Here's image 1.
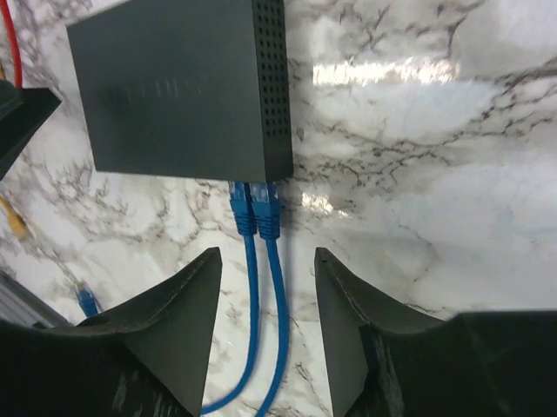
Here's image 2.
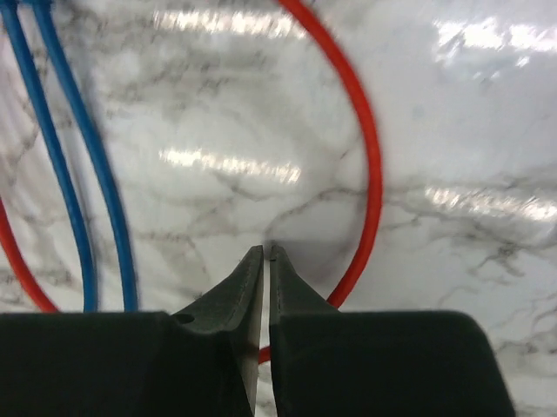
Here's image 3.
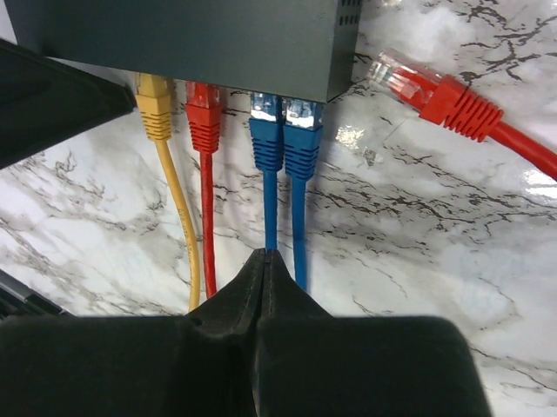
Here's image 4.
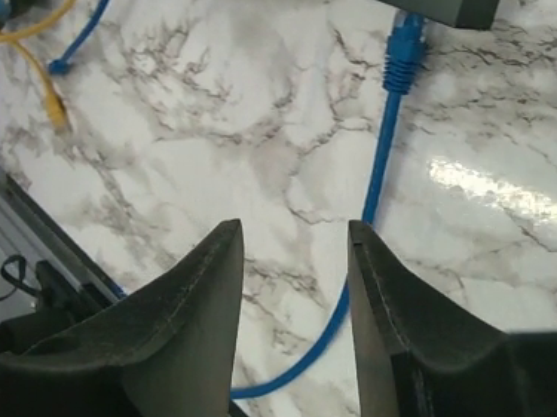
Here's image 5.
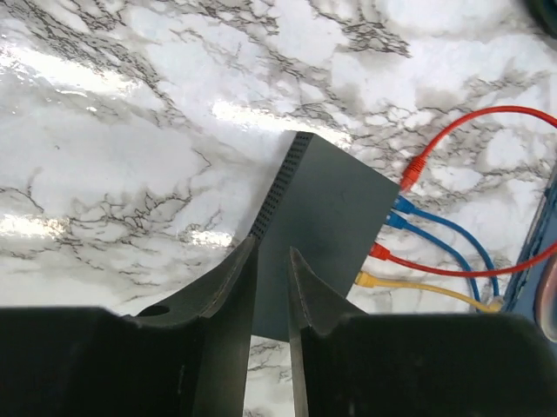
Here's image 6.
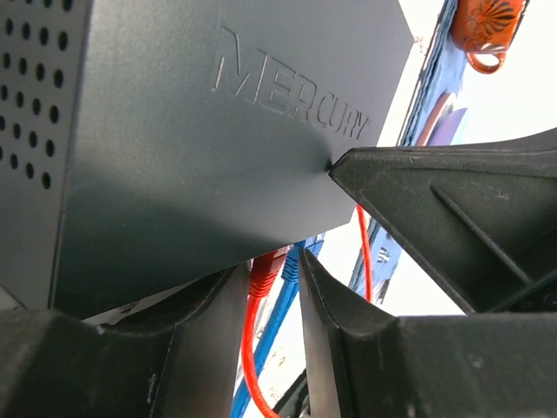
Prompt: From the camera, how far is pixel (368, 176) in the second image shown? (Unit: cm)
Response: Roughly 12.9 cm from the viewpoint.

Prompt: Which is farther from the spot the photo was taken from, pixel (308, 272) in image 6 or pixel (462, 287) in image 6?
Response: Pixel (462, 287) in image 6 is more distant.

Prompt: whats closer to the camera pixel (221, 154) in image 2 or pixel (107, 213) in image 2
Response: Pretty sure it's pixel (221, 154) in image 2.

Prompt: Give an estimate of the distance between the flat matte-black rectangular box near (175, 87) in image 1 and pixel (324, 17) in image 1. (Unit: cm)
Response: Around 8.5 cm, point to point.

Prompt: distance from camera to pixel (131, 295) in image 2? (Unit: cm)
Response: Close to 18.4 cm.

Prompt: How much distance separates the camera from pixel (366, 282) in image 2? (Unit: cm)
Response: Somewhere near 14.6 cm.

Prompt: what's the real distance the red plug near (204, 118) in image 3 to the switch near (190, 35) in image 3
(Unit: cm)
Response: My estimate is 3.4 cm.

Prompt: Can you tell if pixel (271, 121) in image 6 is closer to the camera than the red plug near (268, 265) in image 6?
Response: yes

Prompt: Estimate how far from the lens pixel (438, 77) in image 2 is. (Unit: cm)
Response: 11.1 cm.

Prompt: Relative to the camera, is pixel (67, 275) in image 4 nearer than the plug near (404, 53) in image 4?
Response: no

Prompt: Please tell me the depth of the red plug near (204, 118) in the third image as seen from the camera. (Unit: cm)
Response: Roughly 14.3 cm.

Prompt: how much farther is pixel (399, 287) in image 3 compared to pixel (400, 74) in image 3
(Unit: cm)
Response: By about 4.5 cm.

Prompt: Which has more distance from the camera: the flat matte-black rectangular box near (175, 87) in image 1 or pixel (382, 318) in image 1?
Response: My answer is the flat matte-black rectangular box near (175, 87) in image 1.

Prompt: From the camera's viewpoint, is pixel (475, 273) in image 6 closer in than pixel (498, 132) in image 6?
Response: yes

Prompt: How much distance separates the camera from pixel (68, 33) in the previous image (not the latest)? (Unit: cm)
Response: 18.9 cm or so.

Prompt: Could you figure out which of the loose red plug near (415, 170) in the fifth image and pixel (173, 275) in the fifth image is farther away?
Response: That would be the loose red plug near (415, 170) in the fifth image.

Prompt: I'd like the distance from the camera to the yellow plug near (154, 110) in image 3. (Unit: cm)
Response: I'd say 15.4 cm.

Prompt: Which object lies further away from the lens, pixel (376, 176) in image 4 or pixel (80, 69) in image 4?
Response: Pixel (80, 69) in image 4 is more distant.

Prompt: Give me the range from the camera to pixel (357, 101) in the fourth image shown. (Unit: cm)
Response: About 26.7 cm from the camera.

